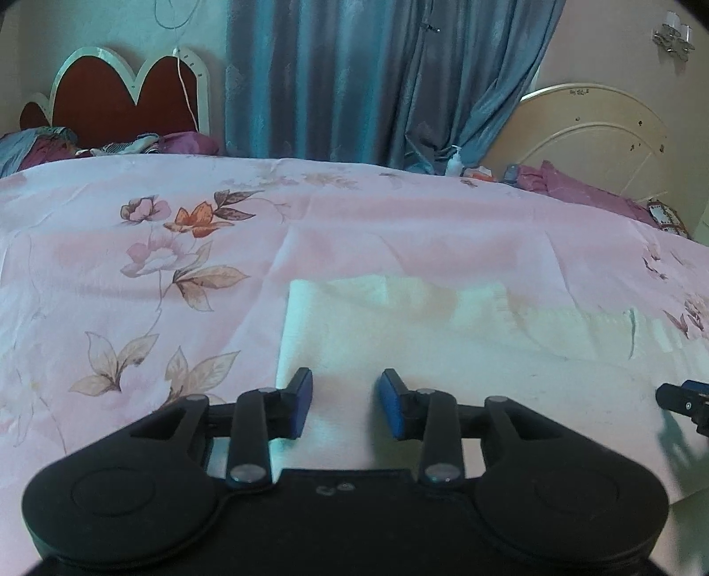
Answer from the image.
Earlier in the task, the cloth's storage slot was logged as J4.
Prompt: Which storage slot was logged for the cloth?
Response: The cloth's storage slot was logged as J4.

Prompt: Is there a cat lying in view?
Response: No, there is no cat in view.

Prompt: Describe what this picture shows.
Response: A black gripper with two blue-tipped jaws faces a pale cloth lying on a pink floral sheet, with blue curtains and two headboards in the background.

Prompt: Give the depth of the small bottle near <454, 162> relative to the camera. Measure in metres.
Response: 1.203

